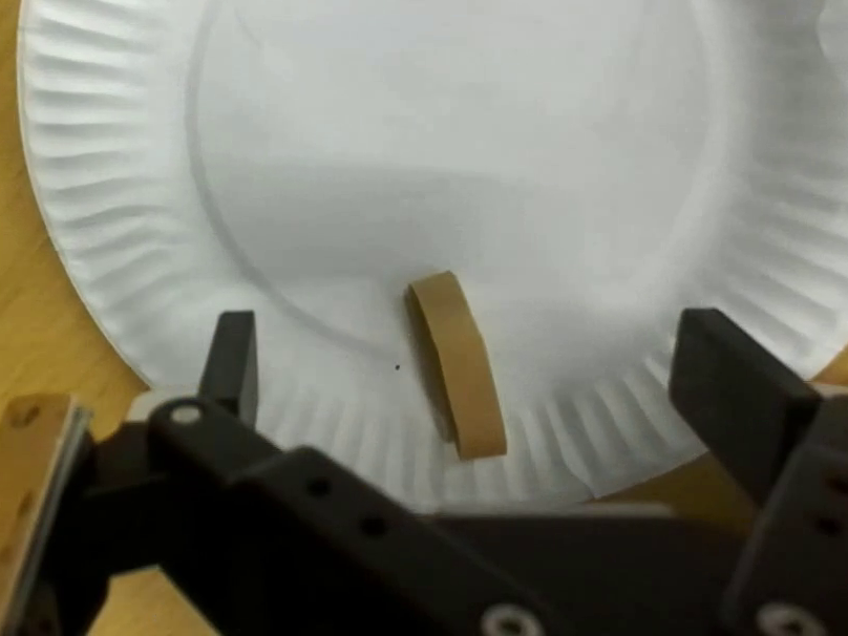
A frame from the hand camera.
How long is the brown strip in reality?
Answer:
2.2 in
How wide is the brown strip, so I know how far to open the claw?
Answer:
0.6 in
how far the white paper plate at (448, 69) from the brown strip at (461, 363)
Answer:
3.1 in
